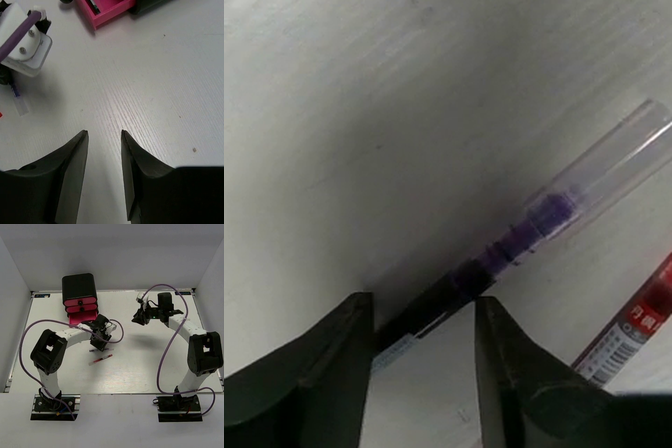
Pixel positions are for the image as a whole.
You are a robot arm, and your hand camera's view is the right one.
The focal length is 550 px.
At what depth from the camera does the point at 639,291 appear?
0.153 metres

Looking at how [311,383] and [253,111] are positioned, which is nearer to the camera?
[311,383]

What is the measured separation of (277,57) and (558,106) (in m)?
0.063

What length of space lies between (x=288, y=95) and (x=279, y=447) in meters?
0.078

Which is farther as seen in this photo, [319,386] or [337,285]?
[337,285]

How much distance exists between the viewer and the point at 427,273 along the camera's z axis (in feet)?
0.480

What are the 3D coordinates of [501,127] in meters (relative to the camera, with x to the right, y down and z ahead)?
(0.012, -0.022, 0.128)

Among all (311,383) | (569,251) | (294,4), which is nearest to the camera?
(311,383)

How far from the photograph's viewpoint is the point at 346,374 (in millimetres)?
117

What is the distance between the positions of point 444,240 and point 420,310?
22 millimetres

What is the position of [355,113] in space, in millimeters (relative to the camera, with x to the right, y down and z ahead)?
(-21, -25, 124)

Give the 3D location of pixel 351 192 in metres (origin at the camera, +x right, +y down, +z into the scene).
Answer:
(-0.024, -0.008, 0.134)

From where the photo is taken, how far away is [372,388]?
16.6 cm

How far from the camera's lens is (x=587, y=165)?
0.438ft

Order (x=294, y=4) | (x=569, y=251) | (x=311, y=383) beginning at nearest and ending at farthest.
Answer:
(x=311, y=383), (x=294, y=4), (x=569, y=251)

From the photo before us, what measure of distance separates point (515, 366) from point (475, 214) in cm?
5.3

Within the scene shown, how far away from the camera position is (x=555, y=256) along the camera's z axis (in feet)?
0.480

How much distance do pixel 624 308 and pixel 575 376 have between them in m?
0.072

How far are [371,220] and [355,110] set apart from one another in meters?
0.028

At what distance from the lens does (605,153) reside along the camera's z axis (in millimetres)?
132

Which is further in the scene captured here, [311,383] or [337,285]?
[337,285]

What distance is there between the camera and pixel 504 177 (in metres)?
0.134

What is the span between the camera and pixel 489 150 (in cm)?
13.0
